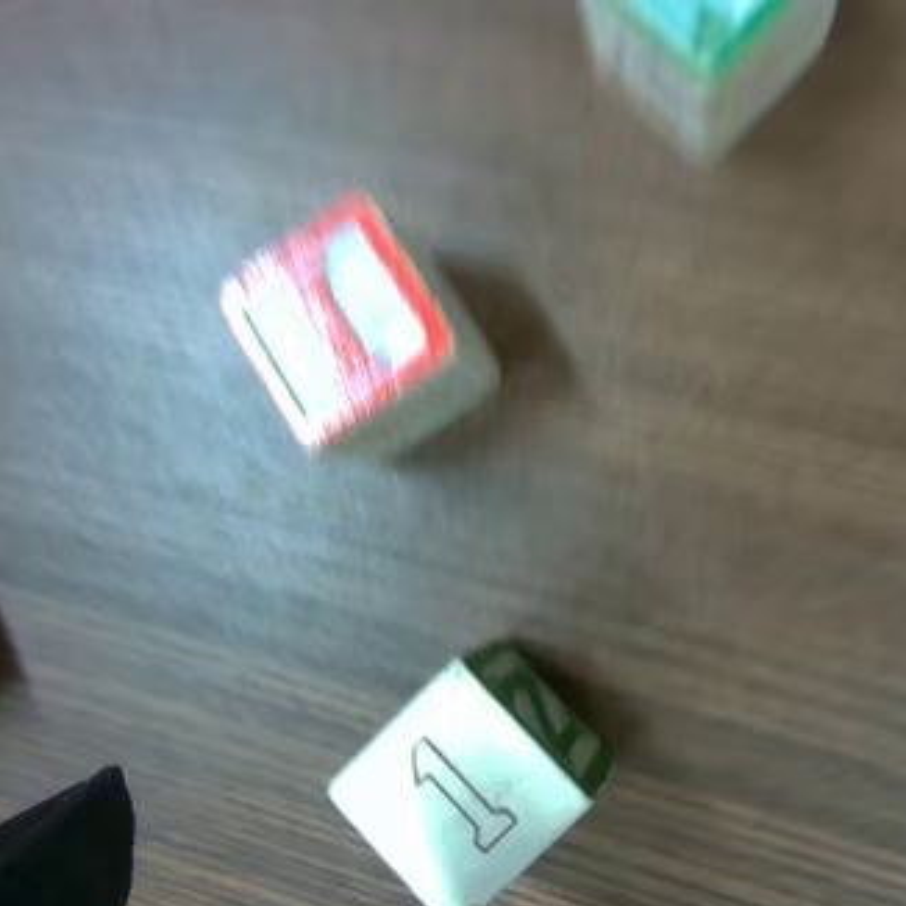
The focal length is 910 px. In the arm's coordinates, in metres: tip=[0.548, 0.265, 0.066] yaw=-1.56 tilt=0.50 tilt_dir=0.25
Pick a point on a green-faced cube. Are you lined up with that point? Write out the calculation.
Green-faced cube: at (468, 787)
Where the gripper would land: (614, 714)
Gap right in the picture ~ -0.019 m
Gap up in the picture ~ -0.007 m
Picture right, in the arm's axes = (cos(yaw), sin(yaw)) = (cos(-1.56), sin(-1.56)) = (0.011, -1.000)
Picture up, in the arm's axes = (-sin(yaw), cos(yaw)) = (1.000, 0.011)
Move = gap right * picture right + gap up * picture up = -0.019 * (0.011, -1.000) + (-0.007) * (1.000, 0.011) = (-0.007, 0.019) m
New position = tip + move = (0.548, 0.265) + (-0.007, 0.019) = (0.541, 0.284) m
Length of the move = sqrt((-0.007)**2 + 0.019**2) = 0.02025 m
Lined up (within 0.02 m)? 0.02025 >= 0.02, so no
